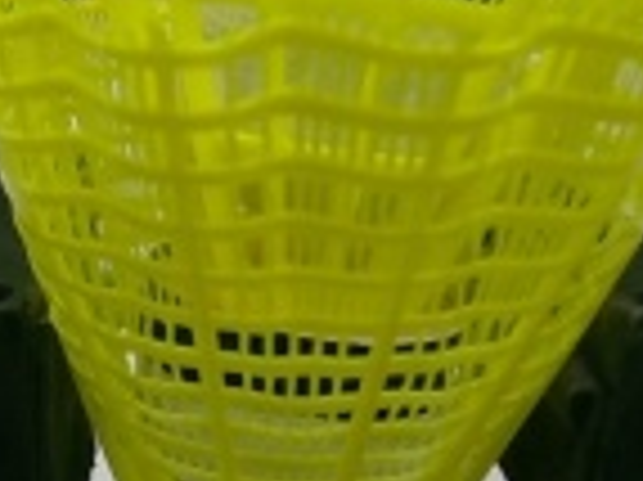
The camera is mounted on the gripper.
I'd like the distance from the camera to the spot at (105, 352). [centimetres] 7.4 cm.
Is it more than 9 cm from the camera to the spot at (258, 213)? No.
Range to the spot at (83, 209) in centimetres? 6.7 cm.
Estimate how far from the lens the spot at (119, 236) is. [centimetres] 6.7 cm.
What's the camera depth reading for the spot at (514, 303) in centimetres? 7.1 cm.
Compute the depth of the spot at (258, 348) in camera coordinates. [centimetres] 7.2 cm.
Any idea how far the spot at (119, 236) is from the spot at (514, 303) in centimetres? 2.8 cm.
